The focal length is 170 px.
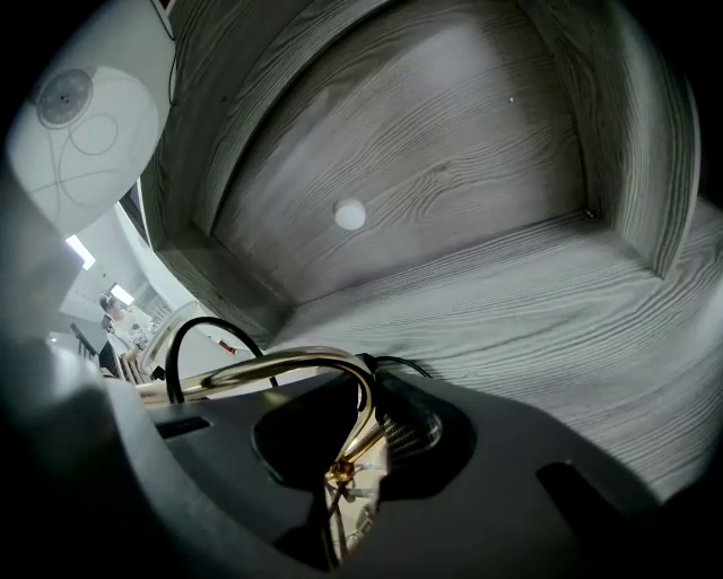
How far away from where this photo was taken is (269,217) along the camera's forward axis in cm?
25.1

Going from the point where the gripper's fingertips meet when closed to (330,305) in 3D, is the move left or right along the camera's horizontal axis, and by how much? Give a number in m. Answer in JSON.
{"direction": "left", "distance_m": 0.055}

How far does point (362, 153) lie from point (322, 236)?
0.134 m

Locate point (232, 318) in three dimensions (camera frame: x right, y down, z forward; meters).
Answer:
(-0.284, 0.065, 0.311)

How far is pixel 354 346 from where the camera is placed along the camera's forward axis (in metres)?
0.196

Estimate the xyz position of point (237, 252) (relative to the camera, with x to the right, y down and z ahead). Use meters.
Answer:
(-0.287, -0.081, 0.332)

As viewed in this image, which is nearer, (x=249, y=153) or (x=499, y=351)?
(x=499, y=351)

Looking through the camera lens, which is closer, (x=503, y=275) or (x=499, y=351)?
(x=499, y=351)

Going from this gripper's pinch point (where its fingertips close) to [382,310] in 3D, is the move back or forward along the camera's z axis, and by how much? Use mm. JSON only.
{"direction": "forward", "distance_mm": 106}

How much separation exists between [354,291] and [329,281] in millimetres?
59

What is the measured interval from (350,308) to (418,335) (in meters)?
0.130

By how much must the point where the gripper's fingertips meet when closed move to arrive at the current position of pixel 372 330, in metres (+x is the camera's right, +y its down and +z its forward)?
(0.016, -0.003, 0.090)

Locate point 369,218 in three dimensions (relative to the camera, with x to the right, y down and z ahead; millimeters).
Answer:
(8, -91, 214)

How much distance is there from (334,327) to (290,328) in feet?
0.516

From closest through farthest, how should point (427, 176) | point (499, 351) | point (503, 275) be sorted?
point (499, 351)
point (503, 275)
point (427, 176)

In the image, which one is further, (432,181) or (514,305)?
(432,181)

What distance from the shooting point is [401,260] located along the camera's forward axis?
0.802 ft

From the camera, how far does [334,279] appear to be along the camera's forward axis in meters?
0.314

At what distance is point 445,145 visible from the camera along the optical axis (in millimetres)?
129

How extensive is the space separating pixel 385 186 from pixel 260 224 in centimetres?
22.6

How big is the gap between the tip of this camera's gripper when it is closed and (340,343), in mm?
112

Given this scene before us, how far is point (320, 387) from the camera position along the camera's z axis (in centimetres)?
7.3

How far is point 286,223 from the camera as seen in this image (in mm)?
252

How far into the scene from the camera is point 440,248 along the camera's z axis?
0.212 metres

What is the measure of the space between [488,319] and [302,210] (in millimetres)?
262

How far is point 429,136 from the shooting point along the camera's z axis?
128 millimetres

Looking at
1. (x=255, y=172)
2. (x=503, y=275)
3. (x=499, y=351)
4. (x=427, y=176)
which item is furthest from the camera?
(x=255, y=172)
